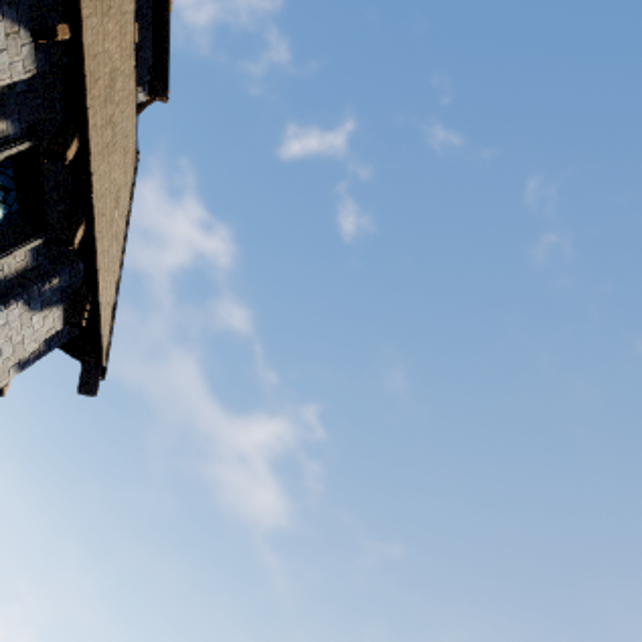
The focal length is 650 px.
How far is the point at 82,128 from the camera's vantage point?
751cm

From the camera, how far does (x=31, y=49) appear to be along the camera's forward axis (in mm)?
6641

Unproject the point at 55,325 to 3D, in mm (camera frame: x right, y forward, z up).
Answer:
(-3995, 9073, -20)

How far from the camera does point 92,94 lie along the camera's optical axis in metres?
7.66

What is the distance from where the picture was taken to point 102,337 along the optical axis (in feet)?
31.8

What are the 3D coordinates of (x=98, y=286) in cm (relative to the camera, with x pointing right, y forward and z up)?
(-335, 906, 54)

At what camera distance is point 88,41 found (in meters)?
7.21

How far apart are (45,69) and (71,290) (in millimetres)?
3277

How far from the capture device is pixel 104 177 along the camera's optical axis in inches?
348

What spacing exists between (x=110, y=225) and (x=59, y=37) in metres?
3.70

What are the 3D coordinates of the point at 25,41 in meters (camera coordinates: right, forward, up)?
(-3.31, 6.52, 3.10)

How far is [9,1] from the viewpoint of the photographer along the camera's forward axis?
6.14 metres

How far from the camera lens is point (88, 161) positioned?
7.79 metres

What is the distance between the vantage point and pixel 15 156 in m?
7.54
